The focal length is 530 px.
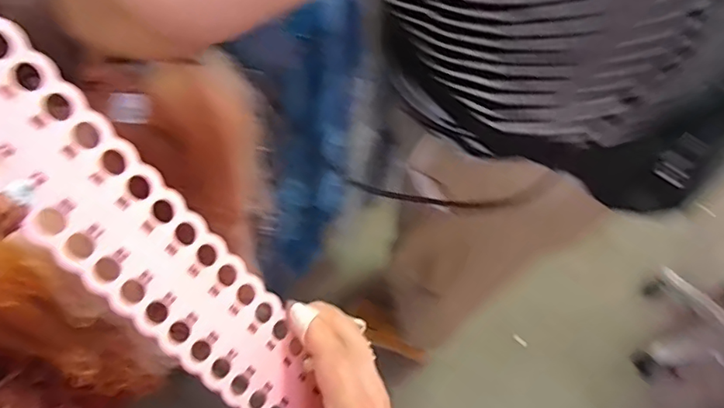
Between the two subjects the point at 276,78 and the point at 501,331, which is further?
the point at 501,331

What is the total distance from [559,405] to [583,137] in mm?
1146

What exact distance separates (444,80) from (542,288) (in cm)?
160.3

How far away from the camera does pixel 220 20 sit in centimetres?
30.9

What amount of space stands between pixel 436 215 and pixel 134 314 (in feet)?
1.79

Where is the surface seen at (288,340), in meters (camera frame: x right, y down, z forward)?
(-0.043, 0.078, 0.296)

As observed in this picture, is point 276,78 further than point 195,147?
Yes

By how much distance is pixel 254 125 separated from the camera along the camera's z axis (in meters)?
0.52

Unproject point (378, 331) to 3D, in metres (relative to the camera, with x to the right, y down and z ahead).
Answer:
(0.033, 0.290, 1.193)

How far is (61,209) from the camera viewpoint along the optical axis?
0.22 meters

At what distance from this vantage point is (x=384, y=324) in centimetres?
118.9

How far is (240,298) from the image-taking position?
0.28m

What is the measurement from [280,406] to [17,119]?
0.648 feet

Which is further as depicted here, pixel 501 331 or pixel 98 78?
pixel 501 331

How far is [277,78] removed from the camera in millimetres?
572

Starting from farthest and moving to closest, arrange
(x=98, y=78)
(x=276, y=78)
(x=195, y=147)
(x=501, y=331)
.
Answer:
(x=501, y=331) → (x=276, y=78) → (x=195, y=147) → (x=98, y=78)

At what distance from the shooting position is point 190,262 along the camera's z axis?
0.838 feet

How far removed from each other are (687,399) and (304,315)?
148.0 centimetres

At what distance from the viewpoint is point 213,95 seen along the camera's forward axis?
1.535ft

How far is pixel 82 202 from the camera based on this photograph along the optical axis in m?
0.22

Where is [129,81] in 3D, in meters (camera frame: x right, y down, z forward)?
(-0.192, -0.100, 0.428)

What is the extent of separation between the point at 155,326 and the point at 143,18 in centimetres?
17.5

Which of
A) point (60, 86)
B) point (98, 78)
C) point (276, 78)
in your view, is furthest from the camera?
point (276, 78)
